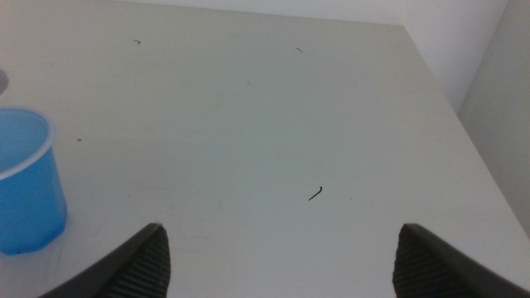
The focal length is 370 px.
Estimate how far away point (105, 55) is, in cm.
44.0
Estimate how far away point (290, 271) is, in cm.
24.8
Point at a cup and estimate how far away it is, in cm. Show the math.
Pixel: (31, 197)
Edges: (33, 110), (33, 251)
Size in pixels = 251 - 110 = 141 px
True size ≈ 9.1 cm
Depth = focal length * true size / size in pixels = 370 * 9.1 / 141 = 23.9 cm
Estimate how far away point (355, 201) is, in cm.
30.0
